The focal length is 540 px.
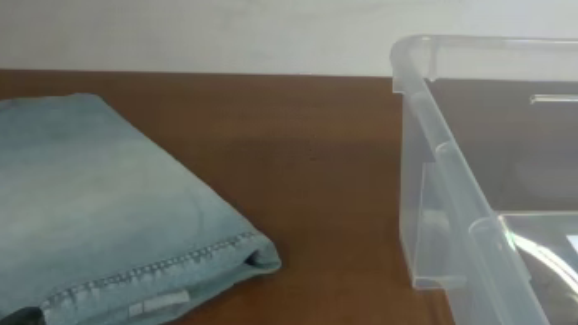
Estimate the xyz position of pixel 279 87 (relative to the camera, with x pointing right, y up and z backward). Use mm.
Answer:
(-11, 85, -602)

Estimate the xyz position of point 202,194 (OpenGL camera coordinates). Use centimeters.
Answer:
(-5.9, -2.2, -37.8)

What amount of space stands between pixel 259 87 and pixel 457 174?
0.411m

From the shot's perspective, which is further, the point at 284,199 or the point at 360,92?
the point at 360,92

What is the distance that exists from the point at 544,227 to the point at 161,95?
15.62 inches

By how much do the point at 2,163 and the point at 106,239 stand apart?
108mm

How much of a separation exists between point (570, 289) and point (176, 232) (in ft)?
0.816

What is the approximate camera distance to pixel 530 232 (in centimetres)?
37.8

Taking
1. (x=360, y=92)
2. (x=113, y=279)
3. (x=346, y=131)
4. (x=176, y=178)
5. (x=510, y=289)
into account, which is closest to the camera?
(x=510, y=289)

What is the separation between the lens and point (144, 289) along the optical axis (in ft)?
0.953

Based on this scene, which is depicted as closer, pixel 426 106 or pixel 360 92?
pixel 426 106

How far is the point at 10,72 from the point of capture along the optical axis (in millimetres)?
630

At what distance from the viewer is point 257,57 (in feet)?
2.052

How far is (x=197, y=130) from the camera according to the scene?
20.39 inches

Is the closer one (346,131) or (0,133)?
(0,133)

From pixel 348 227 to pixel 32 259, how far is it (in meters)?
0.206

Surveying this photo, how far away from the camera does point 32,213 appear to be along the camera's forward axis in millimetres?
330

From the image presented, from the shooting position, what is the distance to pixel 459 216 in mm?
196

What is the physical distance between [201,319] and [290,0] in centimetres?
38.4

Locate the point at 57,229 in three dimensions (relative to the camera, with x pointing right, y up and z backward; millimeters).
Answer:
(-135, -39, -321)

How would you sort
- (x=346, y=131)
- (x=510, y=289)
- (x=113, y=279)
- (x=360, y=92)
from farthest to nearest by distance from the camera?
(x=360, y=92) > (x=346, y=131) > (x=113, y=279) > (x=510, y=289)

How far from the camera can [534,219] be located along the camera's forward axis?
1.279 feet

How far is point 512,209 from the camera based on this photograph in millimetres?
395
